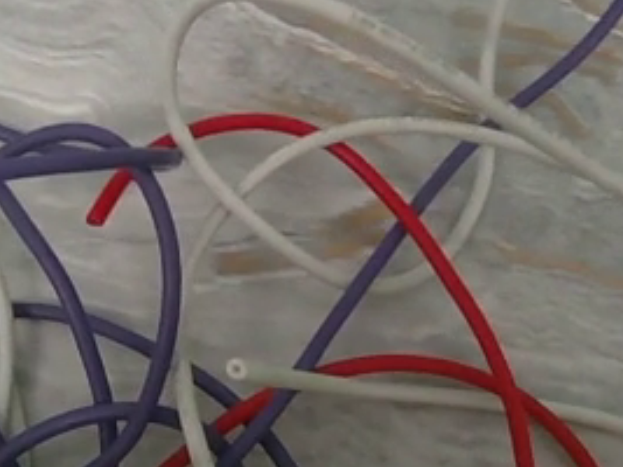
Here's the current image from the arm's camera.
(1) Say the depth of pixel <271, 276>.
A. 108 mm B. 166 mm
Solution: A.
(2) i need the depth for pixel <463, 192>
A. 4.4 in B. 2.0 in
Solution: A.
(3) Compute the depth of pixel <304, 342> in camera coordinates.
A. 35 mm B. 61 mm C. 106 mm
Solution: C.
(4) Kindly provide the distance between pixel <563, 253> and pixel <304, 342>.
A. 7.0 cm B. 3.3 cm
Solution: B.
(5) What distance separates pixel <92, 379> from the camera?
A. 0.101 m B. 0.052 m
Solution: A.
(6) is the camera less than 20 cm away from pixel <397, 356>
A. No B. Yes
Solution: B.
